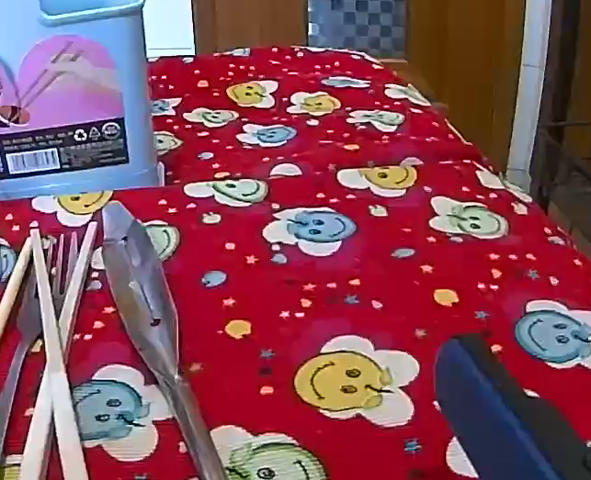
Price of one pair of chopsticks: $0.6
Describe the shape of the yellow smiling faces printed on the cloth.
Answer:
The yellow smiling faces are round.
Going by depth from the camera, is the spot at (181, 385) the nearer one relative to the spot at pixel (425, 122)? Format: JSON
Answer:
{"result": true}
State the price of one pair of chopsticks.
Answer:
One pair of chopsticks costs $0.6.
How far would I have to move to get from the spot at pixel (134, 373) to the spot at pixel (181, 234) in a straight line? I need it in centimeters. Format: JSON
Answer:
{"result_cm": 7.5}
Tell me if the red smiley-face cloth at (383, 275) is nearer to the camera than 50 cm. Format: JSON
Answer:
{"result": true}
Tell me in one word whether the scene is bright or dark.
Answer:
Bright
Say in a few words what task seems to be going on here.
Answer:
Picking up or sorting utensils
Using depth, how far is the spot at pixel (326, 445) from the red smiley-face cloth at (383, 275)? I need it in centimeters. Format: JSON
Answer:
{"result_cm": 8.0}
